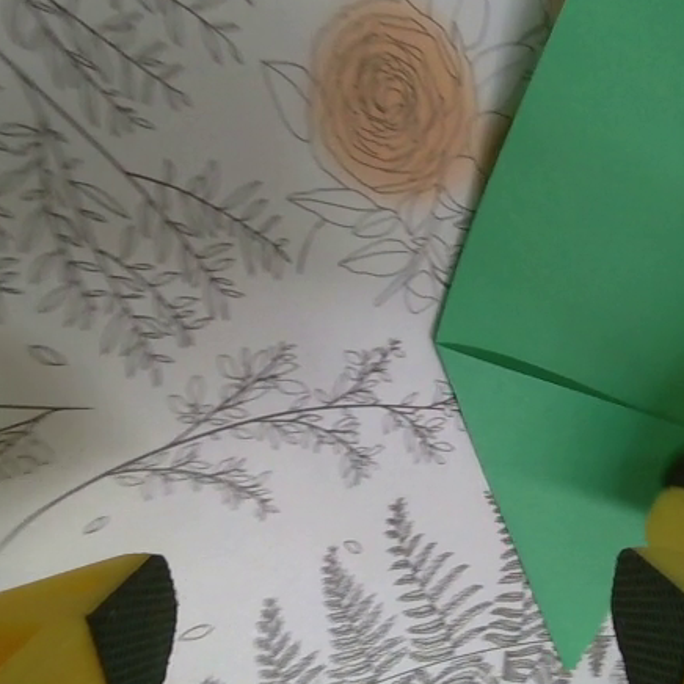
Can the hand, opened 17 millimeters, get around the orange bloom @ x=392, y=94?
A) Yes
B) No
B)
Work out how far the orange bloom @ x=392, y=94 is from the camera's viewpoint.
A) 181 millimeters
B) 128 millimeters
B)
